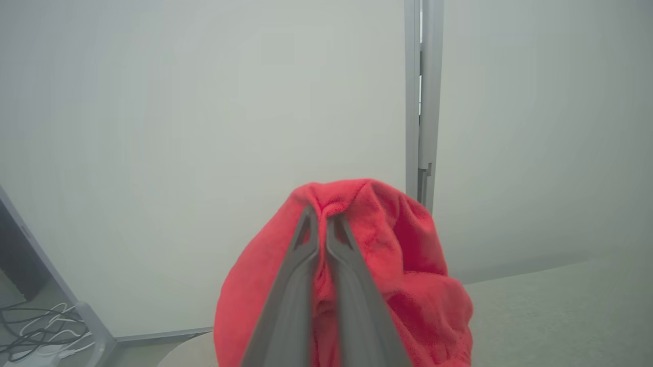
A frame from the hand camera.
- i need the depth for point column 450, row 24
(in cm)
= 46
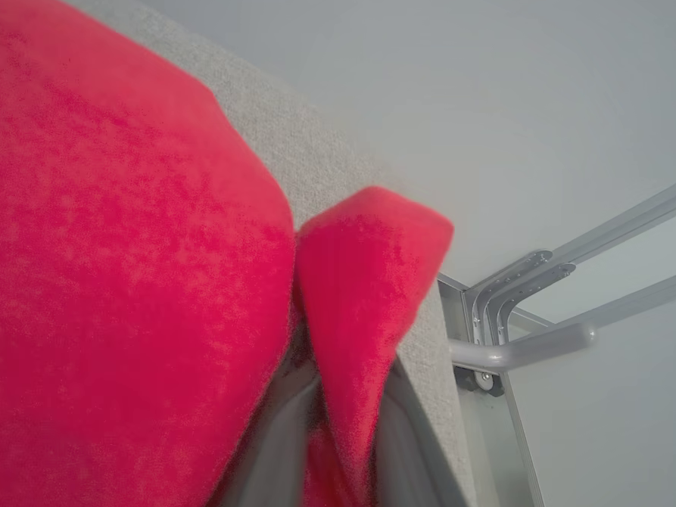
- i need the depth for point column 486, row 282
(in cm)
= 71
